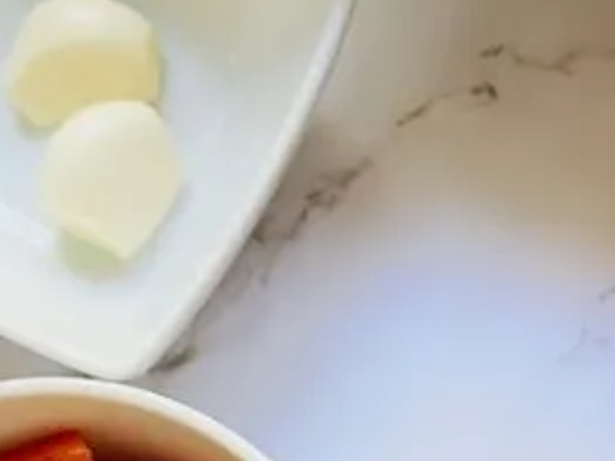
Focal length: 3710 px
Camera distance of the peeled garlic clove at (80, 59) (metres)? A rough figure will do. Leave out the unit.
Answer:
0.59
